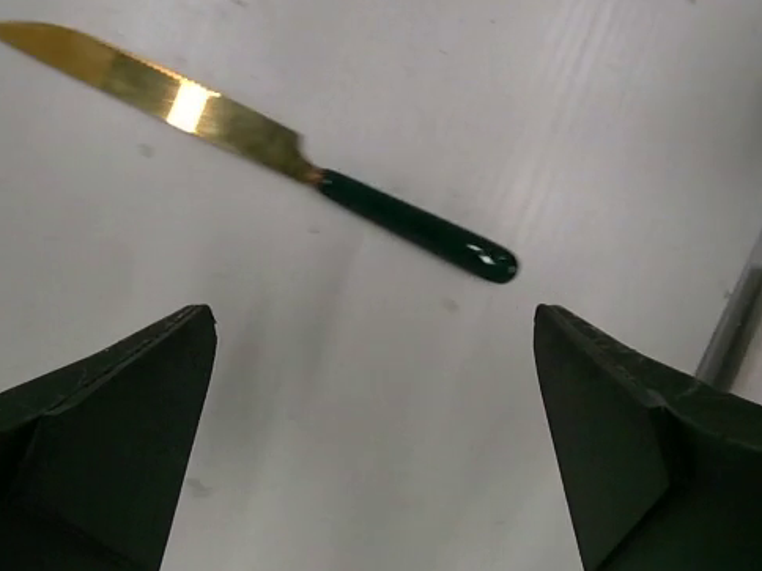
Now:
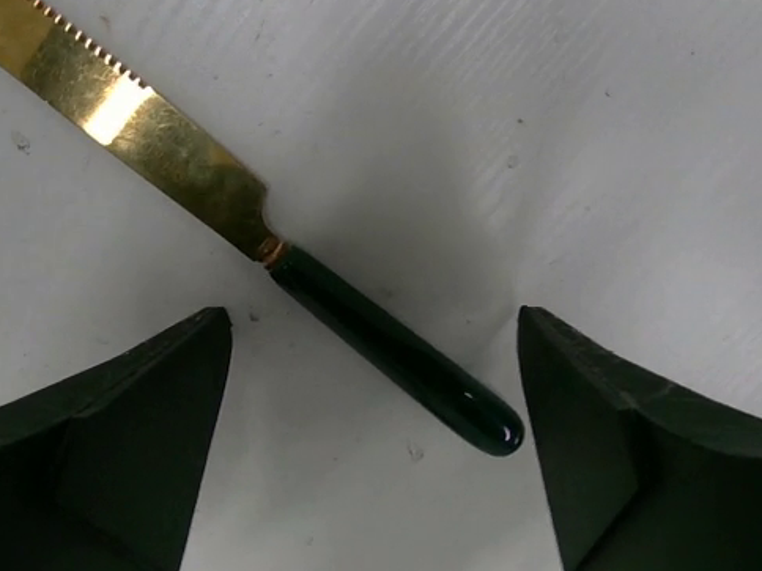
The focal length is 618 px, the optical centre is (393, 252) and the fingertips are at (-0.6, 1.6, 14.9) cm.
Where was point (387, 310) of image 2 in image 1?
[403, 199]
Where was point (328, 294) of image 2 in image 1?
[360, 195]
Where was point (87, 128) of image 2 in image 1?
[170, 121]
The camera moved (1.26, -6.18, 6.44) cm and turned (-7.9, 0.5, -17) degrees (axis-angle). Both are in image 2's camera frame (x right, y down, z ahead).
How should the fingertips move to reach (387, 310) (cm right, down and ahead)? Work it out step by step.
Same point in image 1: (403, 199)
Lens distortion: small
Without the rotation = (403, 199) rotated by (7.9, -0.5, 17) degrees = (426, 117)
Parallax in y = 117 - 310 = -193 px
Pixels from centre = 117 - 252 = -135 px
Depth = (focal length · move down - pixels from centre · move ahead) / parallax = (618 · (-6.18) - (-135) · 6.44) / (-193) = (-3819.24 - (-869.4)) / (-193) = -2949.84 / (-193) = 15.3 cm
Right of the camera = (x - centre x) · depth / focal length = (387 - 393) · 15.3 / 618 = -0.1 cm
Down from the camera = (y - centre y) · depth / focal length = (310 - 252) · 15.3 / 618 = 1.4 cm
From the fingertips = (right, down, depth) - fingertips = (-0.1, 1.4, 15.3) - (-0.6, 1.6, 14.9) = (0.5, -0.2, 0.4) cm
Would the fingertips close on that exact spot? yes
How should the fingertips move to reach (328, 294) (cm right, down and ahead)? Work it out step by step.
Same point in image 1: (360, 195)
Lens distortion: small
Without the rotation = (360, 195) rotated by (7.9, -0.5, 17) degrees = (385, 100)
Parallax in y = 100 - 294 = -194 px
Pixels from centre = 100 - 252 = -152 px
Depth = (focal length · move down - pixels from centre · move ahead) / parallax = (618 · (-6.18) - (-152) · 6.44) / (-194) = (-3819.24 - (-978.88)) / (-194) = -2840.36 / (-194) = 14.6 cm
Right of the camera = (x - centre x) · depth / focal length = (328 - 393) · 14.6 / 618 = -1.5 cm
Down from the camera = (y - centre y) · depth / focal length = (294 - 252) · 14.6 / 618 = 1.0 cm
From the fingertips = (right, down, depth) - fingertips = (-1.5, 1.0, 14.6) - (-0.6, 1.6, 14.9) = (-0.9, -0.6, -0.3) cm
Would the fingertips close on that exact spot? yes
